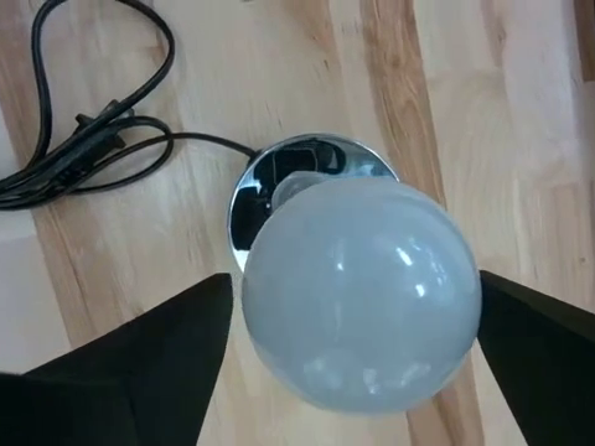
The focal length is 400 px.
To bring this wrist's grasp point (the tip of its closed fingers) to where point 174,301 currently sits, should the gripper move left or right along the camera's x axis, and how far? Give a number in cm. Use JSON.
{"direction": "left", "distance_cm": 4.3}

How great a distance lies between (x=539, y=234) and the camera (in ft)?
0.766

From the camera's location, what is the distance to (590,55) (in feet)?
0.726

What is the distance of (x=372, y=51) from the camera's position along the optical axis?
0.725 ft

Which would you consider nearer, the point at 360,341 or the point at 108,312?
the point at 360,341

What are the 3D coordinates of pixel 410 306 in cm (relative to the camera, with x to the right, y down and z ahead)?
(2.4, 1.7, 8.3)

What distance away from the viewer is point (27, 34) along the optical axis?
220 mm

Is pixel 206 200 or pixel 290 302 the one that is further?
pixel 206 200

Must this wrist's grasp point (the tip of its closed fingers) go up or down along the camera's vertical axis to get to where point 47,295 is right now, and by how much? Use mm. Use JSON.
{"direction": "down", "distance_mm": 23}

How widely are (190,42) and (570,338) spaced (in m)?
0.220

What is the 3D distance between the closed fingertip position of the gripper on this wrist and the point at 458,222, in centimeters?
14.7

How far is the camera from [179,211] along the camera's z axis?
23.1 centimetres

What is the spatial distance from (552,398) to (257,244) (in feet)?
0.224

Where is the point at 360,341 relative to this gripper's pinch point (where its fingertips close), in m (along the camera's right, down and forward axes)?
(-0.004, 0.007, -0.025)

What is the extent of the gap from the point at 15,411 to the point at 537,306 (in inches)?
3.41

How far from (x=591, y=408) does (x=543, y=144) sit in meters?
0.205

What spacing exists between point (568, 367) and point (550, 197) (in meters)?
0.197

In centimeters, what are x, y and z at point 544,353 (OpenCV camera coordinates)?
(4.7, 2.5, 7.4)

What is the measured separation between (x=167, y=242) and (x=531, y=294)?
0.192 metres

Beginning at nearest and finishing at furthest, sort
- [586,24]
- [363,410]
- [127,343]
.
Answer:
1. [127,343]
2. [363,410]
3. [586,24]

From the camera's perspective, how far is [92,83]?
0.223 m

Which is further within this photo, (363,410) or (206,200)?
(206,200)

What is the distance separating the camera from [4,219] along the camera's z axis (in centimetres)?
23.1

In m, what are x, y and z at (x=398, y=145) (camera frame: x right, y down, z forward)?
(0.058, -0.044, 0.227)

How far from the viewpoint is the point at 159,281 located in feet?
0.774

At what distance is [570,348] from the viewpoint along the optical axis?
6.7 cm

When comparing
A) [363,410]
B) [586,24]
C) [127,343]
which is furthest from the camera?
[586,24]
